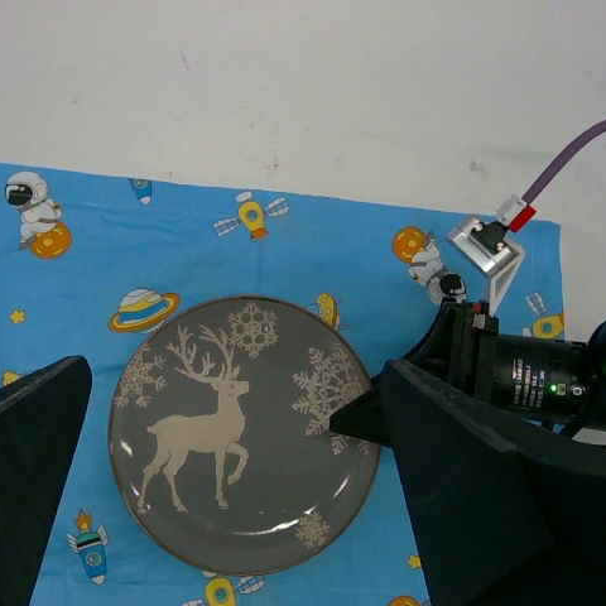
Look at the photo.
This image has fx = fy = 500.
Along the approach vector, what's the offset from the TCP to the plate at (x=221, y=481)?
6.0 cm.
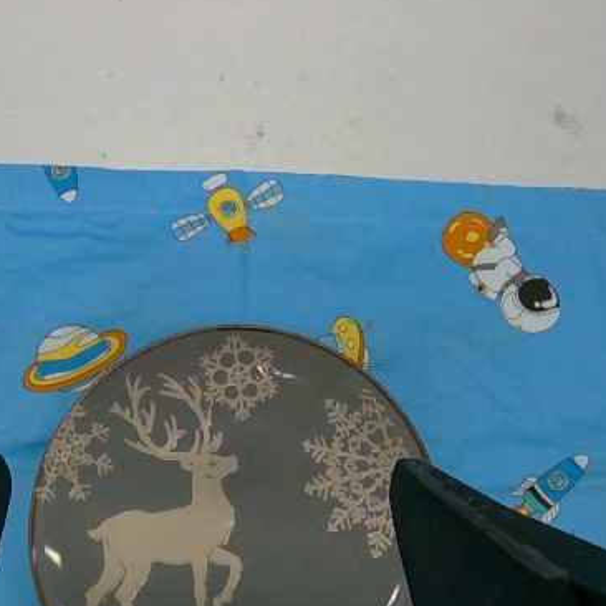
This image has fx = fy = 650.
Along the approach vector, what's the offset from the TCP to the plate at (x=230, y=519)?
8.7 cm.
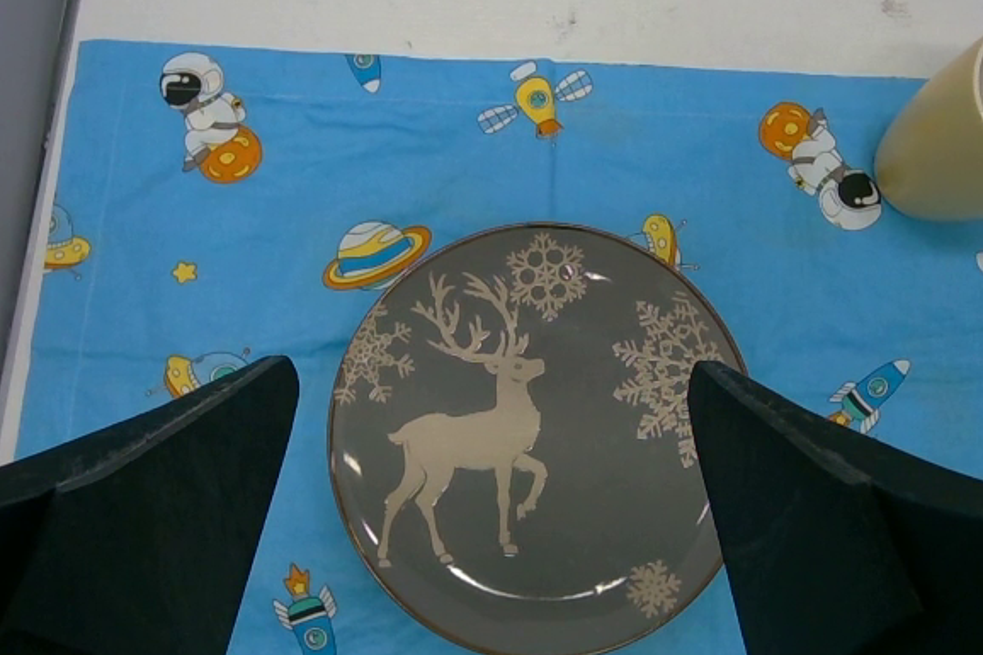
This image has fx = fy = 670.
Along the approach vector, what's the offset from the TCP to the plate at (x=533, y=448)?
7.4 cm.
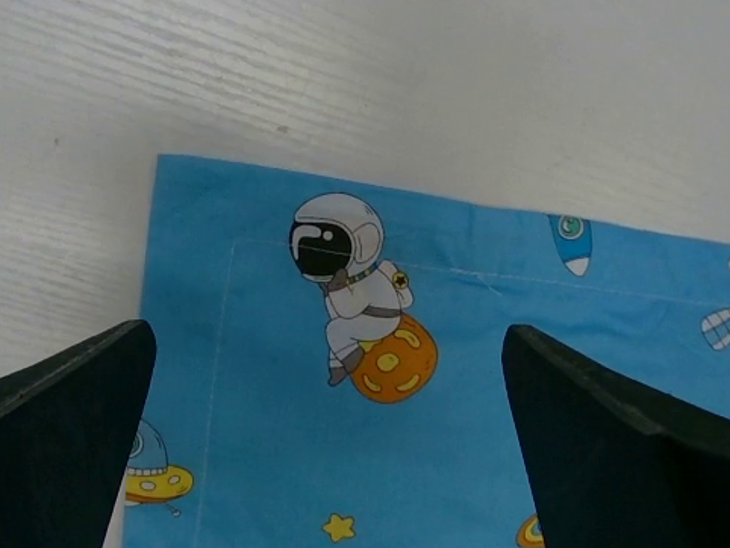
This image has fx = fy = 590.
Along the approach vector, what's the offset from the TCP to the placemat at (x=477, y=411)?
3.1 cm.
